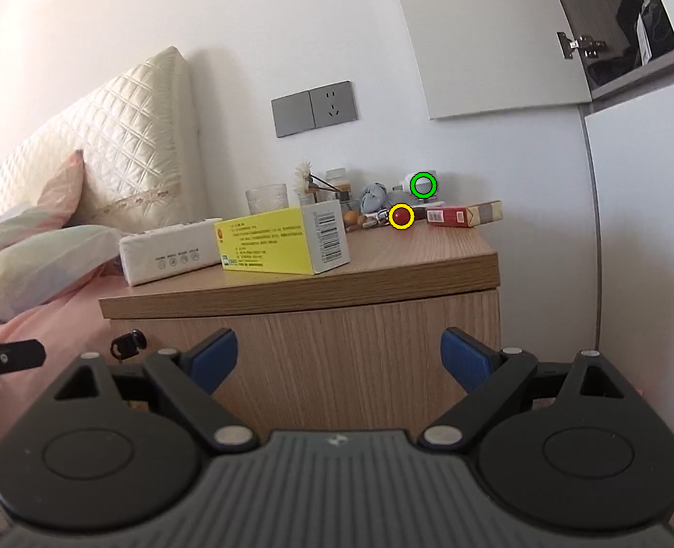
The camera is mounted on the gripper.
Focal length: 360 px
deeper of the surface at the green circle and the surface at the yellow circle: The surface at the green circle.
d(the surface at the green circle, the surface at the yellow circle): 17 centimeters.
